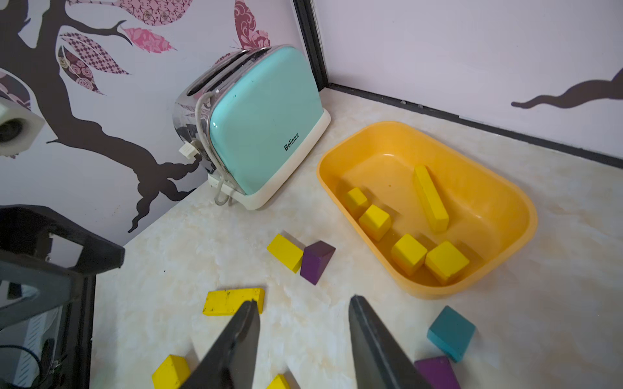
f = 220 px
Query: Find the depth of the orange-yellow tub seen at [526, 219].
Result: It's about 219 mm away.
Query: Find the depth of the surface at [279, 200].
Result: It's about 424 mm away.
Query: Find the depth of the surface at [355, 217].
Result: It's about 334 mm away.
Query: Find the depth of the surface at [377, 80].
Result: It's about 534 mm away.
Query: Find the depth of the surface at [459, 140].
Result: It's about 374 mm away.
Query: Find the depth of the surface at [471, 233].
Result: It's about 277 mm away.
